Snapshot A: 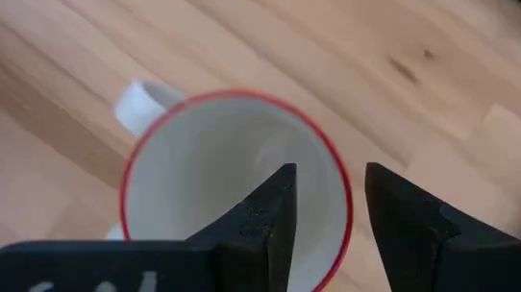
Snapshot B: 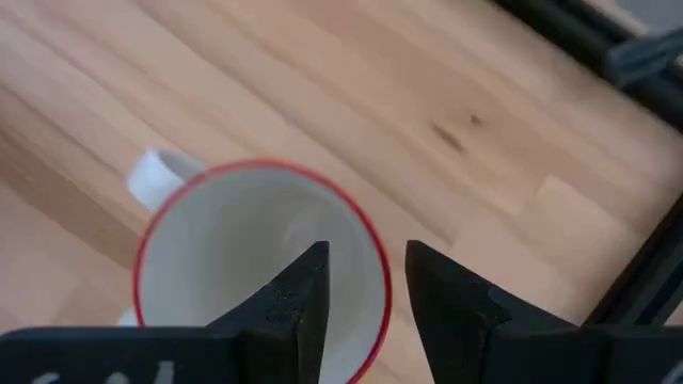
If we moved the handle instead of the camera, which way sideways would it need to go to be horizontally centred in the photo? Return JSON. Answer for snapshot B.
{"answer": "right"}

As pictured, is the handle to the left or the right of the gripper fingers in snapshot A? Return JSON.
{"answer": "left"}

